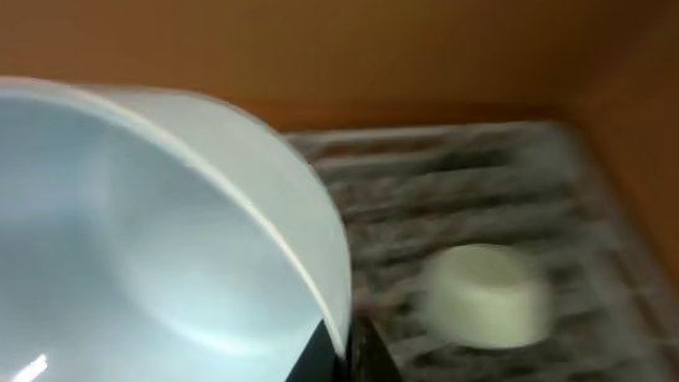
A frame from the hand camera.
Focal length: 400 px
point [521, 370] observed depth (inches):
16.6
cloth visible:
nope
point [565, 331] depth value (inches):
17.7
light blue bowl (x, y):
[137, 251]
